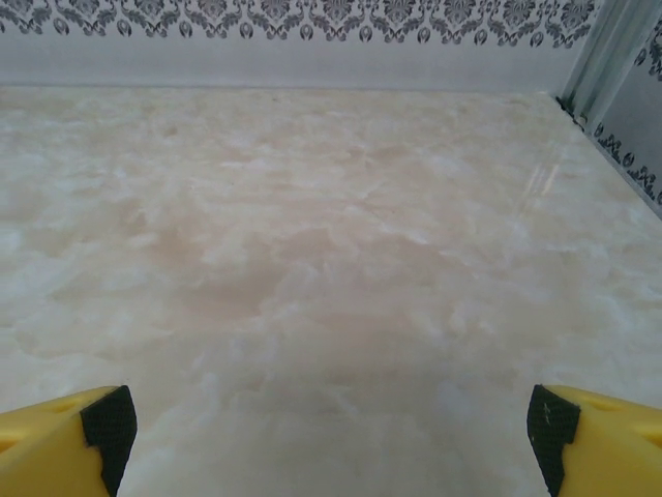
Give me the range from the camera to the point at <137, 116>. No need to be exact.
Answer:
Close to 362 millimeters.
how far the point at <114, 241> from the point at <137, 116>
No need to be exact.
Answer:
My estimate is 162 millimeters.
how far is the point at <126, 392> from the point at <133, 51> in real life
No need to be exact.
Answer:
About 420 millimeters, straight-line.
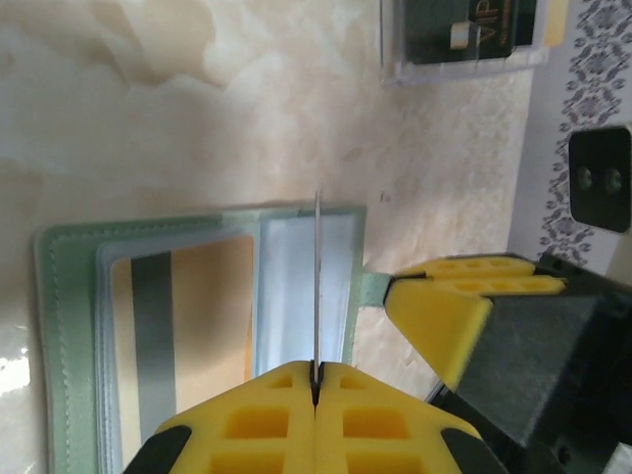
Give me the range from the camera to the point at <476, 164>. No need to be exact.
Answer:
Close to 402 millimeters.
how far the point at <90, 41> from the point at <561, 346>
No need to be exact.
Answer:
My estimate is 168 millimeters.
how far is the point at <195, 162> from the point at <476, 164> in real life
No need to be exact.
Answer:
About 340 millimeters, straight-line.
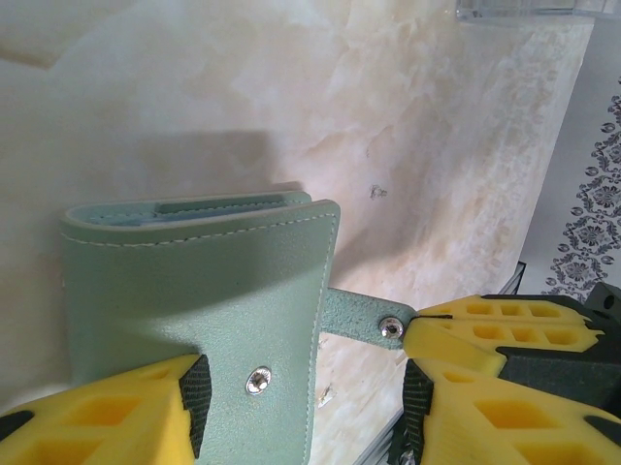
Give me the range from the camera to the point at <401, 196>. No need to be exact.
Answer:
Close to 200 millimeters.
how far the point at <455, 22> from the point at <206, 302>
No need to be exact.
Answer:
My estimate is 182 millimeters.
how far is the point at <401, 196> from the point at <351, 89> in real life
No need to be exact.
Answer:
About 75 millimeters, straight-line.
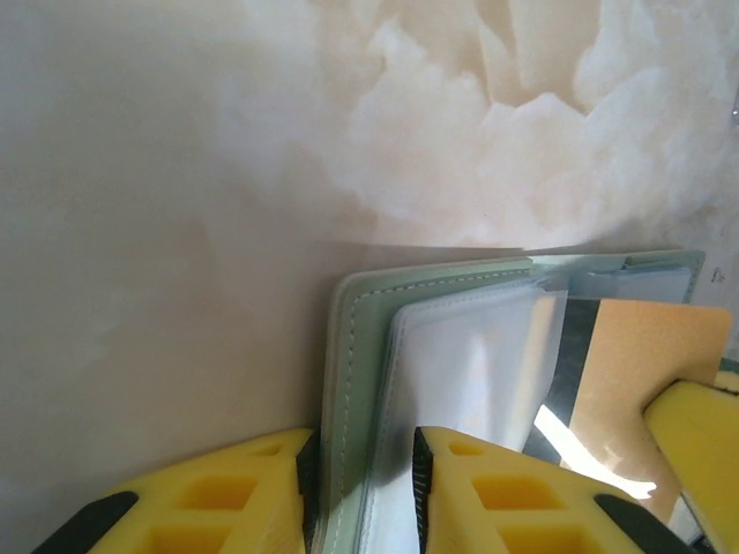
Give me the range from the camera to the point at <611, 209>. No need to be exact.
Answer:
Close to 129 millimeters.
how far the point at <464, 174> from the point at <507, 106>
No need to be exact.
Answer:
My estimate is 17 millimeters.
how far is the point at <737, 165> from the point at <37, 403> in real life
No need to be exact.
Answer:
About 224 millimeters, straight-line.
